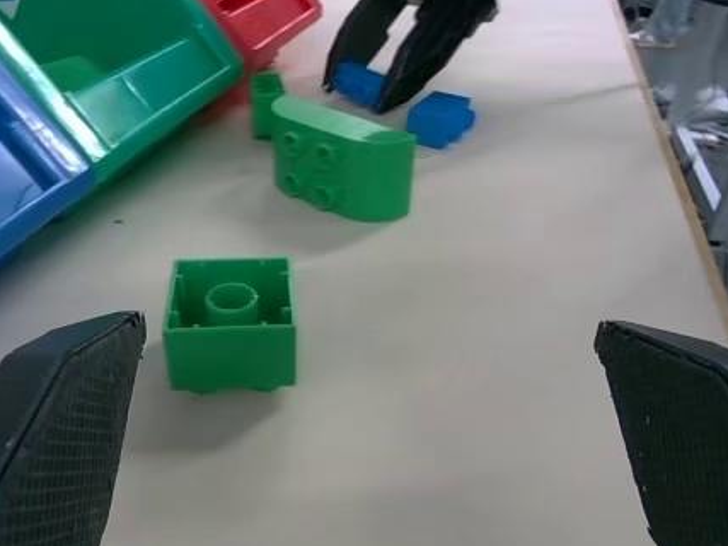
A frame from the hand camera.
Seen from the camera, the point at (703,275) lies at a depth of 22.8 cm.
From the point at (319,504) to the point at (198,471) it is 2.9 cm.
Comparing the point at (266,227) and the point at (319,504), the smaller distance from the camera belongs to the point at (319,504).
